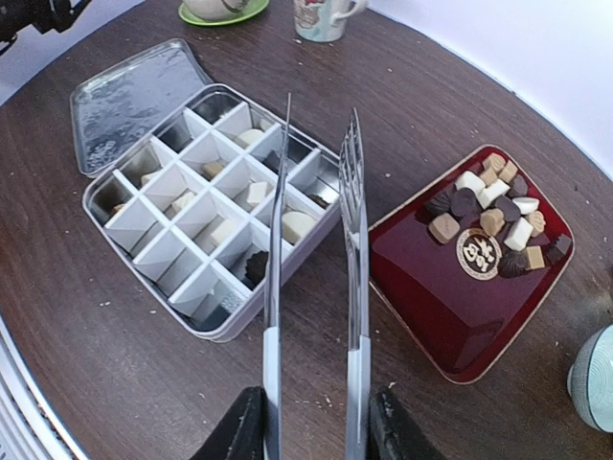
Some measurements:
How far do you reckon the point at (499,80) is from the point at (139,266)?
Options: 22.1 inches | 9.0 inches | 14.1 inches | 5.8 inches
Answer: 22.1 inches
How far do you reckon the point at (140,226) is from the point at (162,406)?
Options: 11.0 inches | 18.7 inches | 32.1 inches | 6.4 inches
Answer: 6.4 inches
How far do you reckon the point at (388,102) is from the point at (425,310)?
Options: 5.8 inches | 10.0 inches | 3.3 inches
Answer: 10.0 inches
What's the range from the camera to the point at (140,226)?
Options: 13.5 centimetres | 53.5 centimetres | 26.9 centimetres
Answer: 26.9 centimetres
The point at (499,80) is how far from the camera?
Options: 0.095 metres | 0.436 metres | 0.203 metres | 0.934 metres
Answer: 0.436 metres
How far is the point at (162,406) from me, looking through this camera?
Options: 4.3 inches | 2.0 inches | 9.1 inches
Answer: 9.1 inches
